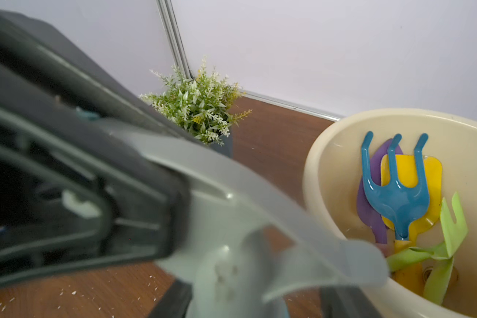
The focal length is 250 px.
Before grasping the yellow trowel at x=430, y=179, should you move the gripper right? Format: JSON
Answer: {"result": true}
How far is the yellow trowel at x=430, y=179 in front of your fingers, counting only the direction they point? Report lengths in inches. Format: JSON
Answer: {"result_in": 6.7}
